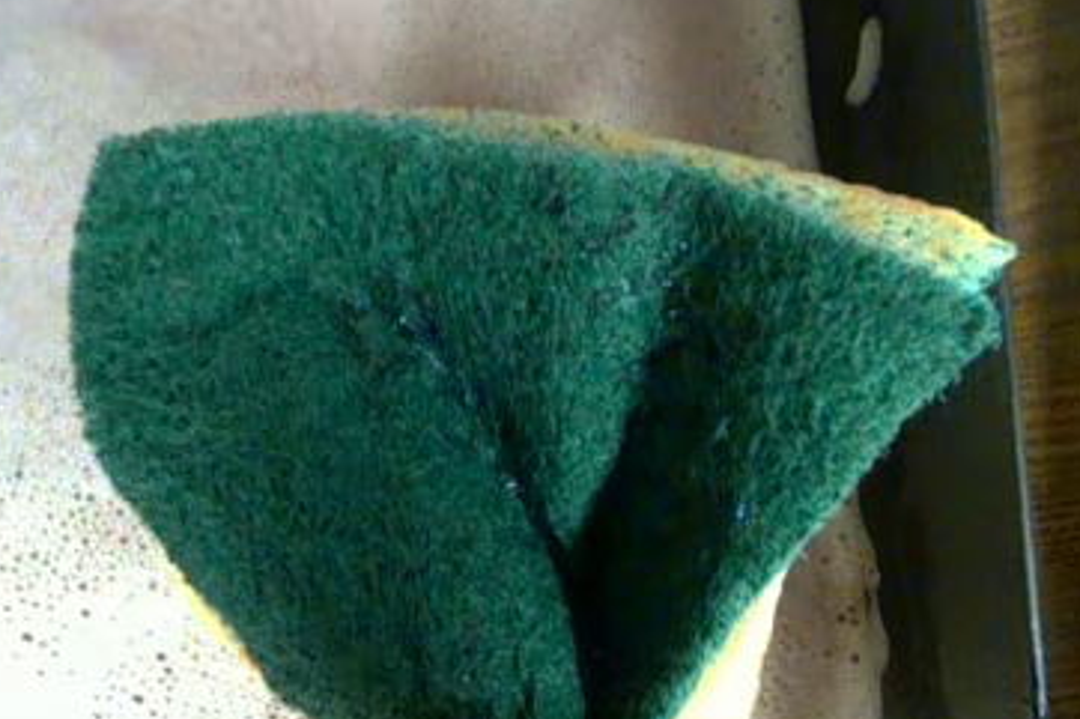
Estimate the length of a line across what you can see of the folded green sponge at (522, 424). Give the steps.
Physical size ≈ 5.8 cm
Edges: (105, 141), (764, 589)
Size in the image = √((764 - 105)² + (589 - 141)²) = 797 px
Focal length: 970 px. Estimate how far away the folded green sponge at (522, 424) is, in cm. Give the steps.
Distance = focal length · physical size / size in the image = 970 · 5.8 / 797 = 7.1 cm
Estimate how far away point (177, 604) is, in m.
0.130
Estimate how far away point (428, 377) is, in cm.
7.2
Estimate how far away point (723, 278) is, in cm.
7.1
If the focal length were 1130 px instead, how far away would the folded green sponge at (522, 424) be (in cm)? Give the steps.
Distance = focal length · physical size / size in the image = 1130 · 5.8 / 797 = 8.2 cm
